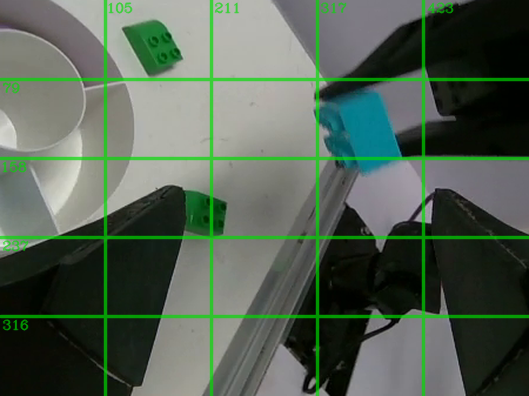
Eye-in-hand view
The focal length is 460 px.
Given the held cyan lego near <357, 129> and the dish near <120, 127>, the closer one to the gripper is the held cyan lego.
